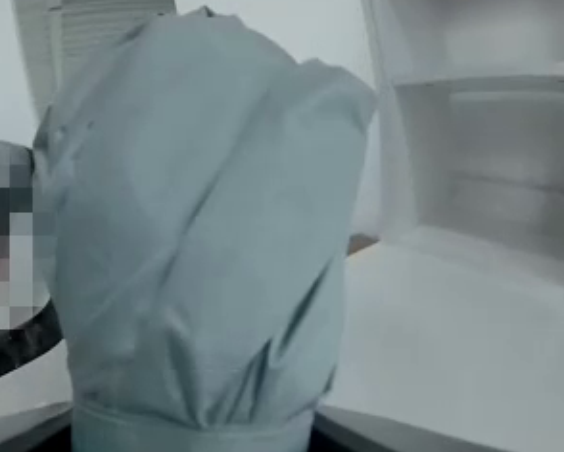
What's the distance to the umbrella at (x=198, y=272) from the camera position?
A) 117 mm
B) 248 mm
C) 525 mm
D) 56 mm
D
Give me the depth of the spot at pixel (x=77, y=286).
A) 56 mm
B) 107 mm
A
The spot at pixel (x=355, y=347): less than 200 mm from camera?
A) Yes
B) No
B
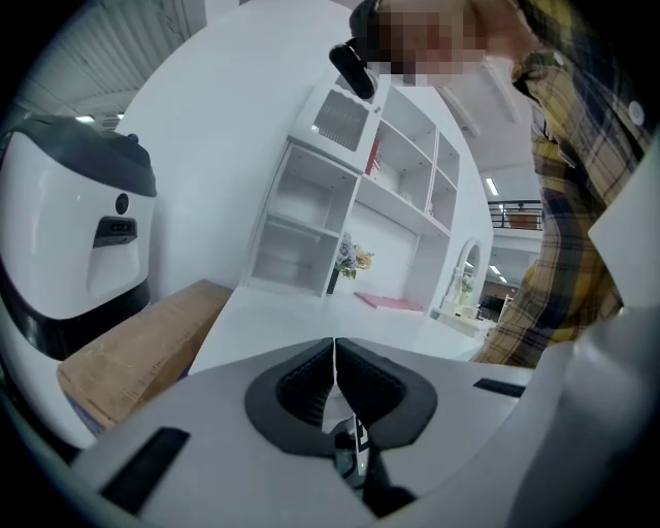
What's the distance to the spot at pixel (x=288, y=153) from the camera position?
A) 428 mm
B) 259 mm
A
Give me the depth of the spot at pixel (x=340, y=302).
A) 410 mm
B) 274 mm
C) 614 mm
C
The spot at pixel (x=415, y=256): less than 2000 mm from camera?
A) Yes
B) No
A
